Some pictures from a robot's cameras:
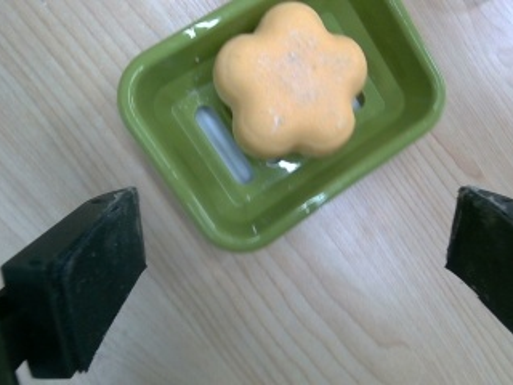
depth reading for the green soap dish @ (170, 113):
15.1 centimetres
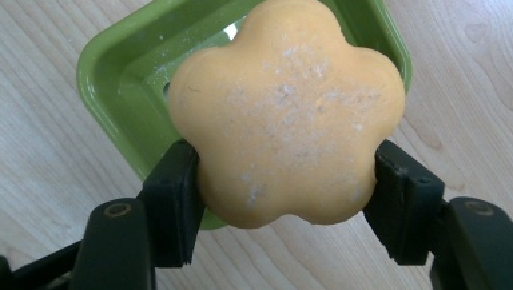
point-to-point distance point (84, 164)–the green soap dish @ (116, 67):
5.9 centimetres
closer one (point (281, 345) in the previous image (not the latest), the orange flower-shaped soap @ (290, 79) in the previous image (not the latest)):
the orange flower-shaped soap @ (290, 79) in the previous image (not the latest)
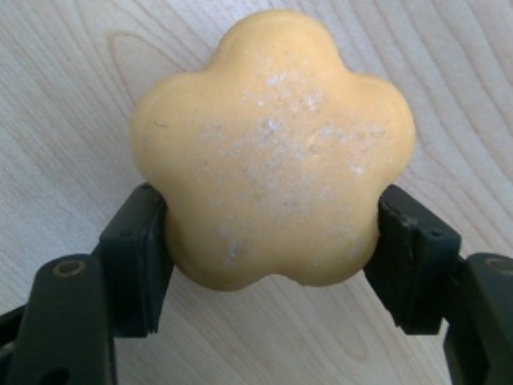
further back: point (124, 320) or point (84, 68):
point (84, 68)
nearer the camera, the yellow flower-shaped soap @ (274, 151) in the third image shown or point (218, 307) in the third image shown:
the yellow flower-shaped soap @ (274, 151) in the third image shown
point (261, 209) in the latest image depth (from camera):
7.1 centimetres
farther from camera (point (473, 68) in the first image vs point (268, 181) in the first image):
point (473, 68) in the first image
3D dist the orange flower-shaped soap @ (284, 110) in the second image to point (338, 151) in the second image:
1.7 centimetres
